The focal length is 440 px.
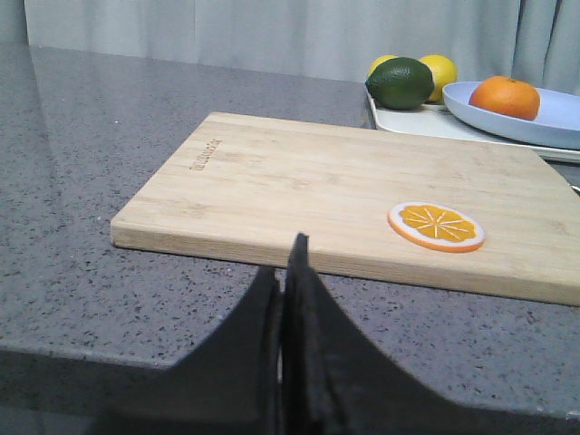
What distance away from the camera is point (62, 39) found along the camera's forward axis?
30.35 inches

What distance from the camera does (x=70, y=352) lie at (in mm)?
190

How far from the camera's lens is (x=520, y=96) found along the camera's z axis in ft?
1.630

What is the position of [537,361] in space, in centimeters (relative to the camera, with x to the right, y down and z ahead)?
(11.6, 7.7, 21.0)

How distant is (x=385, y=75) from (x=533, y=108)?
0.573 ft

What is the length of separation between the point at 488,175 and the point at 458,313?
179 mm

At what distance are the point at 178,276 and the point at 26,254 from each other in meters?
0.087

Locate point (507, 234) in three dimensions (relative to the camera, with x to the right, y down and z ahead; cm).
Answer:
(13.8, 2.4, 28.6)

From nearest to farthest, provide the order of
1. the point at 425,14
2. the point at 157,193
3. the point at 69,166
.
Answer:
1. the point at 157,193
2. the point at 69,166
3. the point at 425,14

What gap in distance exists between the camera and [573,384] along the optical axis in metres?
0.198

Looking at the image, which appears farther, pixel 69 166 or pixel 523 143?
pixel 523 143

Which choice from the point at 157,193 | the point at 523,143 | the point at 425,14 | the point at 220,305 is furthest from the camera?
the point at 425,14

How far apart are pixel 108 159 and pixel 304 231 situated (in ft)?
0.667

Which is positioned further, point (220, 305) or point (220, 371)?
point (220, 305)

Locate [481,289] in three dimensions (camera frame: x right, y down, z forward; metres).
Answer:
(0.107, 0.052, 0.251)

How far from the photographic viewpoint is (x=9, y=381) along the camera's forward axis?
0.195 meters

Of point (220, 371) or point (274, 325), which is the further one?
point (274, 325)

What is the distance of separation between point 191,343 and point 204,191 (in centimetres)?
12.3

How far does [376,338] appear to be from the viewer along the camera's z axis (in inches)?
8.39

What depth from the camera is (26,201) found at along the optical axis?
0.300m

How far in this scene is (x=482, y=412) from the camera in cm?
18.5

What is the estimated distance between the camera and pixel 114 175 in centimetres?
34.9

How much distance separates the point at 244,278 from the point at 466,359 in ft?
0.385
